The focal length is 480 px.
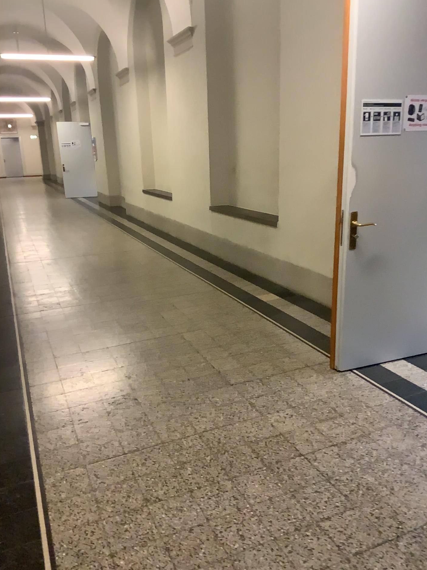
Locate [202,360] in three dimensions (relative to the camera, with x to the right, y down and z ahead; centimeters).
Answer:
(-8, 55, 351)

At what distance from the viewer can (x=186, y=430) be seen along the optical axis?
265cm

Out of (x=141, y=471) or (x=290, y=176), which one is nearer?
(x=141, y=471)

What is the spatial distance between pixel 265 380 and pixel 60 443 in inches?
52.6

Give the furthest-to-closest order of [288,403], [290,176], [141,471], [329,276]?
[290,176], [329,276], [288,403], [141,471]

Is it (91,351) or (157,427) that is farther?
(91,351)

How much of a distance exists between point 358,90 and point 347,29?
0.34 metres

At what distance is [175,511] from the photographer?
6.77 ft

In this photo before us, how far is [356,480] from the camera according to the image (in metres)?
2.21

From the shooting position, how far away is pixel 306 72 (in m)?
4.36

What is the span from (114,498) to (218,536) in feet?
1.68

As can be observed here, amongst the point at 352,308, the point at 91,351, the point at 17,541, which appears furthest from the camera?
the point at 91,351

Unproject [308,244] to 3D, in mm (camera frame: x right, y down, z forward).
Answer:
(932, -393, 4700)

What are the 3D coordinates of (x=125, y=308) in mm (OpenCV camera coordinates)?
(-833, 219, 4572)

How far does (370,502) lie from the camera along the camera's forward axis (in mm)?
2074

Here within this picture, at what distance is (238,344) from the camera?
12.4 ft

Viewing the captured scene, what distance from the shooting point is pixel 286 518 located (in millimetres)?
2006

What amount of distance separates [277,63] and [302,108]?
716mm

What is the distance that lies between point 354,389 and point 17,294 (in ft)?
11.3

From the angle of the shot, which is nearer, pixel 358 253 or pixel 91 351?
pixel 358 253

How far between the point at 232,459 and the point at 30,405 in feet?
4.32

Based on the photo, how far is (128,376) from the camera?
3.30 m

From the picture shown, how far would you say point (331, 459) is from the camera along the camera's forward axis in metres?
2.37
